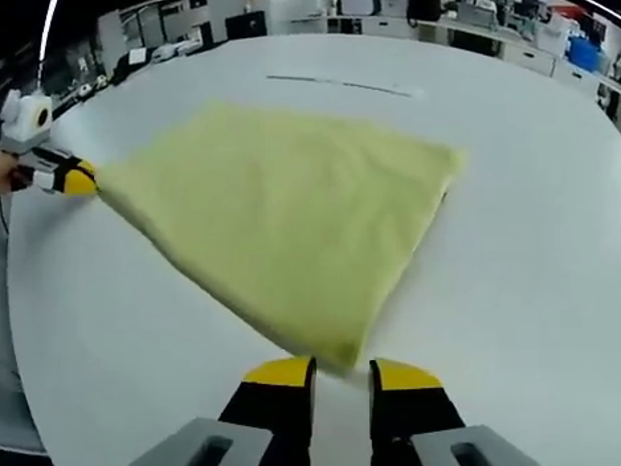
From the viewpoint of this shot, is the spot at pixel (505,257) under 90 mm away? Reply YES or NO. NO
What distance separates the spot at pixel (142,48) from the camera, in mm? Somewhere near 1174 mm.
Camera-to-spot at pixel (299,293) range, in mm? About 160 mm from the camera.
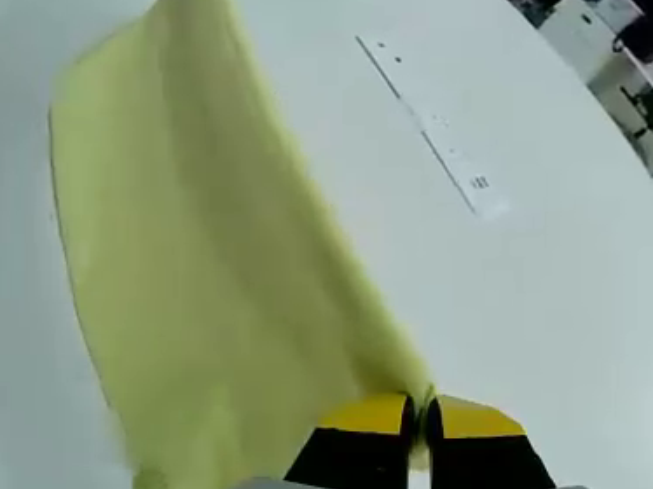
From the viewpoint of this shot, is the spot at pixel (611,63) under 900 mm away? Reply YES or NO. NO
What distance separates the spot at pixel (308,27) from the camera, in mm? Somewhere near 411 mm.
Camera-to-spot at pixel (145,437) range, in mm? About 180 mm from the camera.
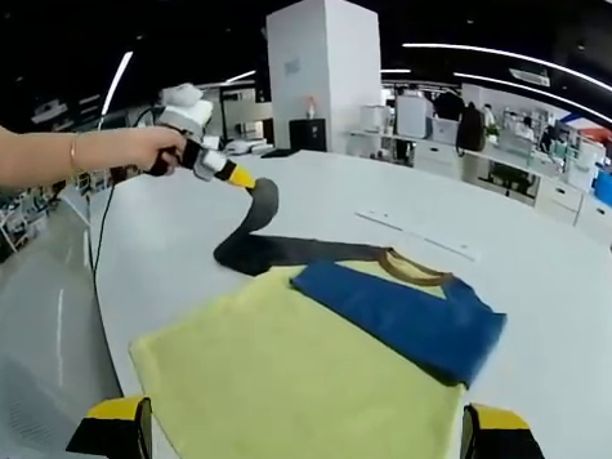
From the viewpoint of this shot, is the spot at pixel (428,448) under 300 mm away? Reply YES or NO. YES
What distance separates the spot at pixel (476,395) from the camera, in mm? Somewhere near 208 mm.
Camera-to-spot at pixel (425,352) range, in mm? About 265 mm from the camera.
